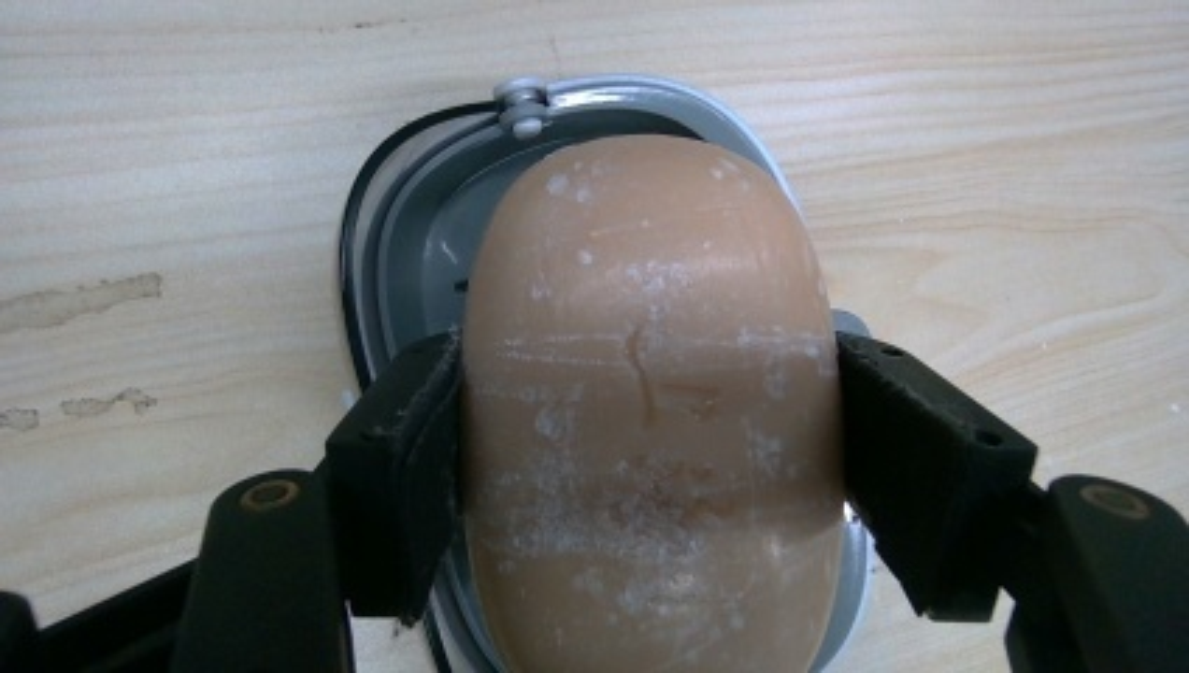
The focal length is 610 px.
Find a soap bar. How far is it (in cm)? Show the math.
Pixel: (654, 450)
Opposite edges: (464, 403), (837, 403)
Size in the image = 837 − 464 = 373 px
Actual size ≈ 5.4 cm
Depth = focal length × actual size ÷ size in the image = 610 × 5.4 ÷ 373 = 8.8 cm
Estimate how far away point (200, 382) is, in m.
0.145
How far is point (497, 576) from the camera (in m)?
0.084
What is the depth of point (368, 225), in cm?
12.5
